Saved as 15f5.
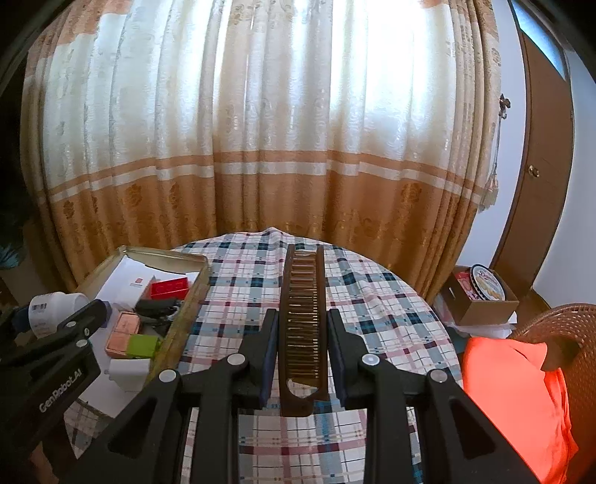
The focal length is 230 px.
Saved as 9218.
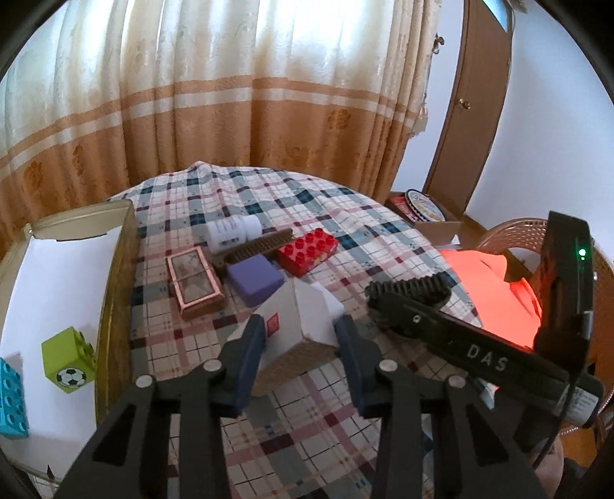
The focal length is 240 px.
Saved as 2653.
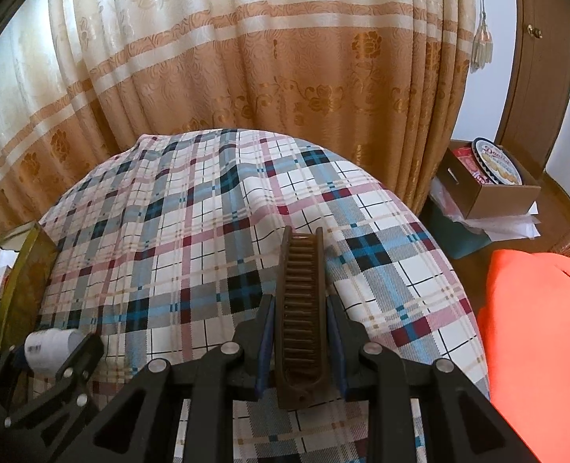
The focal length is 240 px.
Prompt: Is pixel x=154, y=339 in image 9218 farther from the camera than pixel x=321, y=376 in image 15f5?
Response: Yes

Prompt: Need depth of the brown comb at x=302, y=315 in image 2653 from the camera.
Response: 10.7 cm

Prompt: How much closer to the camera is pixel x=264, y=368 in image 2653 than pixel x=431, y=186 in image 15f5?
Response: 56.5 cm

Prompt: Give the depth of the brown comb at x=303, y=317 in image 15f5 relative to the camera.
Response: 11.1 cm

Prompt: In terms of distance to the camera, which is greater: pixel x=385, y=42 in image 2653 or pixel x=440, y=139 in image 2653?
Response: Pixel x=440, y=139 in image 2653

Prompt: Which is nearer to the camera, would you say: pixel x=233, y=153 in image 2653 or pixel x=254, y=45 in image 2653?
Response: Pixel x=233, y=153 in image 2653

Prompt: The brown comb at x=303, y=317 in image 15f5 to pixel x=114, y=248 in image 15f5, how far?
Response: 91.8 cm

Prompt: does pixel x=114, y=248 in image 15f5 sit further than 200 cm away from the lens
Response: No

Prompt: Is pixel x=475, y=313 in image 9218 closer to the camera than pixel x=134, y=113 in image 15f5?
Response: Yes

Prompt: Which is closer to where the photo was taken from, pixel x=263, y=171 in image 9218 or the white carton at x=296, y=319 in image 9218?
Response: The white carton at x=296, y=319 in image 9218

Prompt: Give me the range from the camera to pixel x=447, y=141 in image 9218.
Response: 103.4 cm

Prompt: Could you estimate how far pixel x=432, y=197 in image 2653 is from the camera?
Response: 69.3 cm

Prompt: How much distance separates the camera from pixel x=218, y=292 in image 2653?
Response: 14.3 cm

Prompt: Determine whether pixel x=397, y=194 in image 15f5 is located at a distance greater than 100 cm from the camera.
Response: No

